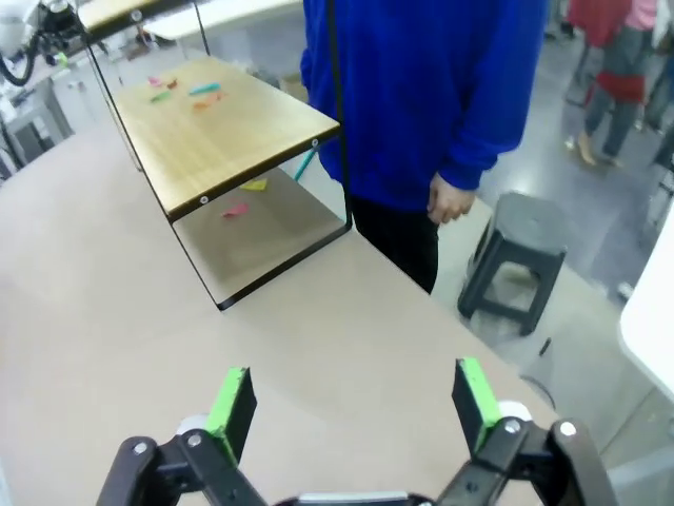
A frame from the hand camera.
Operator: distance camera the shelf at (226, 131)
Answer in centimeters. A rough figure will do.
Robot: around 41 cm
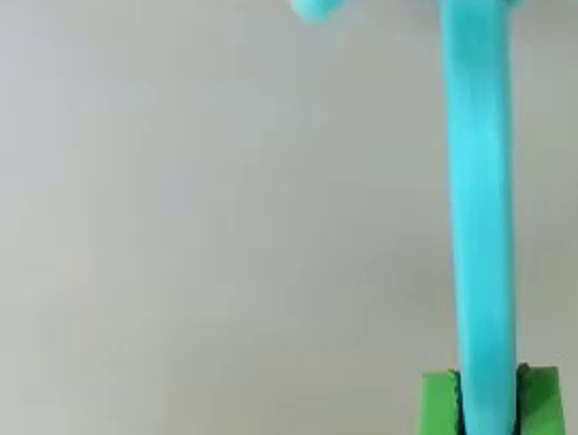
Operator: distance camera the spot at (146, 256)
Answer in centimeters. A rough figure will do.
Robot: around 39 cm
